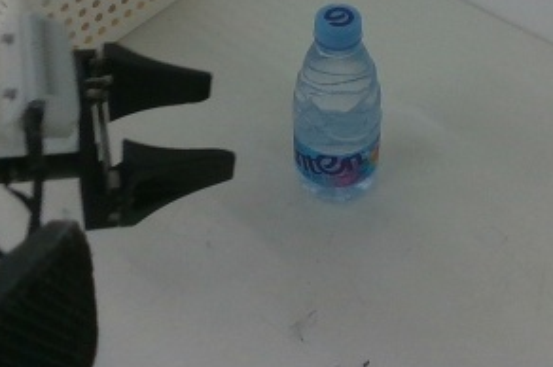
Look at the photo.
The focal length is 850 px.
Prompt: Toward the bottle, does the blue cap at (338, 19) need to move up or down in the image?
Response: down

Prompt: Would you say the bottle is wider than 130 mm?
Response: no

